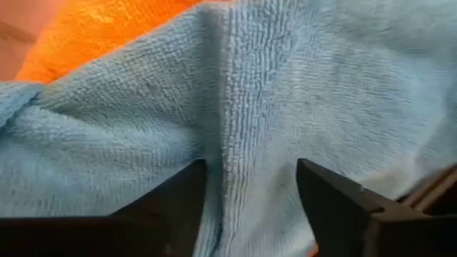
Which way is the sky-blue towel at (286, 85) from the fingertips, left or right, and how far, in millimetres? Right: 12 mm.
